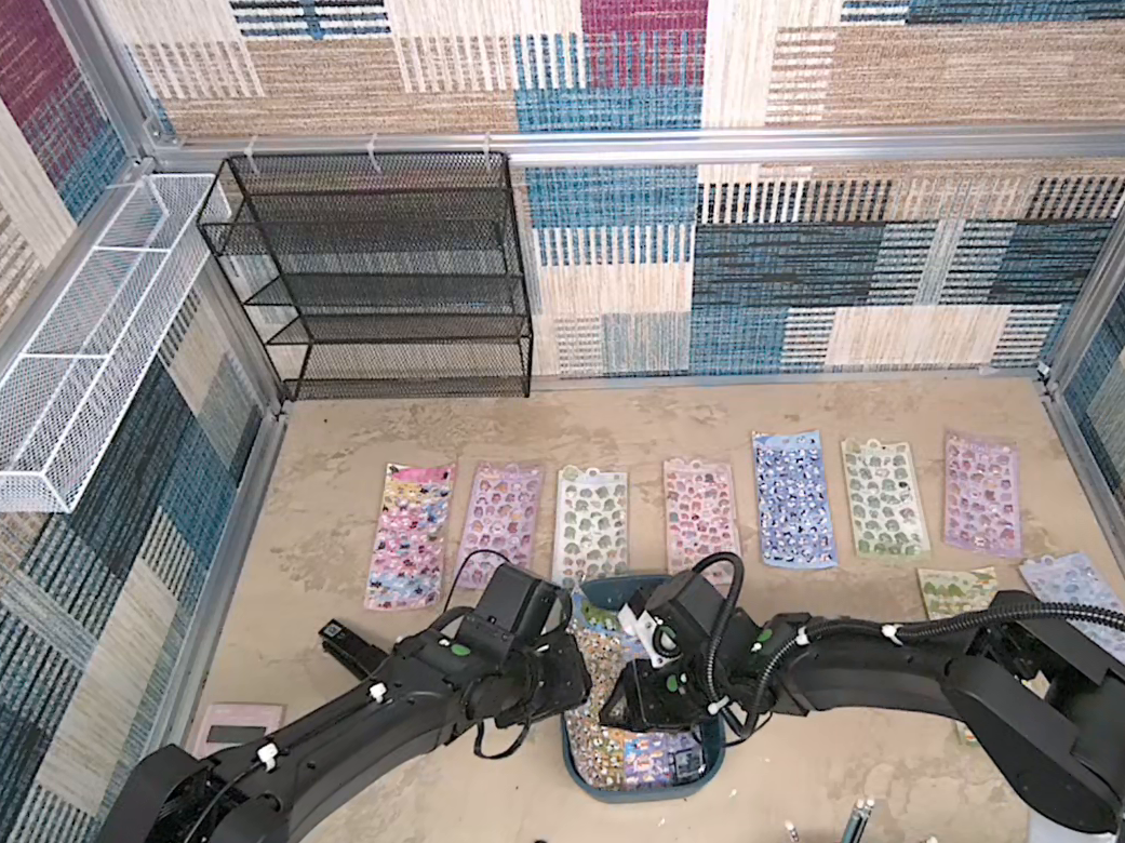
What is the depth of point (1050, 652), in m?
0.516
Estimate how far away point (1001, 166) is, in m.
1.014
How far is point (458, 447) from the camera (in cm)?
115.8
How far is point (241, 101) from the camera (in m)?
0.917
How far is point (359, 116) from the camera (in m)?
0.937
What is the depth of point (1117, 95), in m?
0.941
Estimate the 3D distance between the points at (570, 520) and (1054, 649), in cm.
65.3
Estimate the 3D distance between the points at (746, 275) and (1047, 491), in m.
0.500
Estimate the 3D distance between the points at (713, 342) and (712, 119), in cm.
35.1
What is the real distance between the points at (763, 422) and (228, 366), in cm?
76.4
